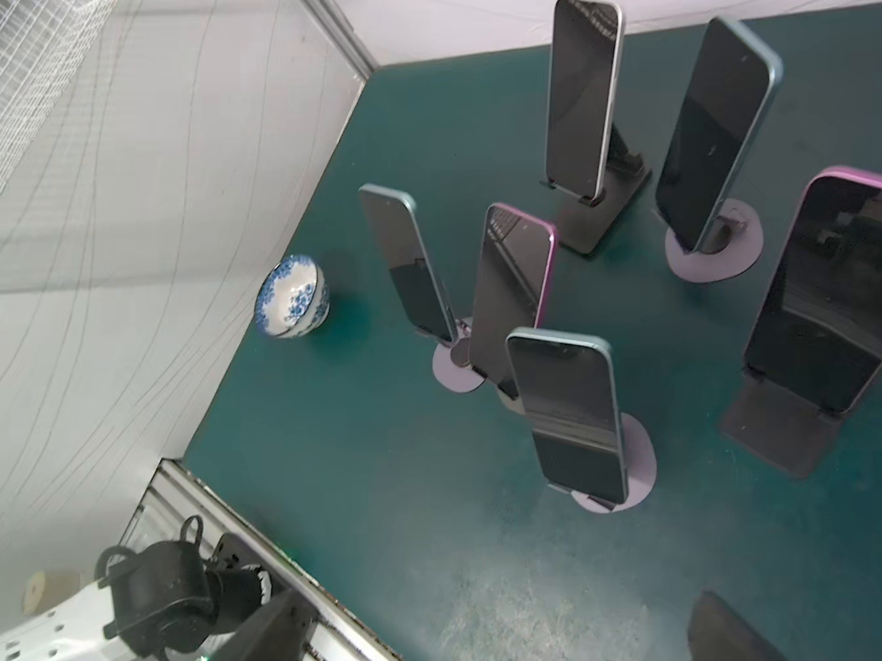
Of the purple phone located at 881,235 and the grey stand located at 771,421, which is farther away from the fingertips on the gripper?
Answer:
the grey stand
In the picture, does the lilac round-based phone stand located at 640,456 sit to the left or to the right of the jaws of the gripper?
Answer:
right
Which is it in the photo: is the lilac round-based phone stand located at 640,456 up or down from the purple phone?
Answer:
down
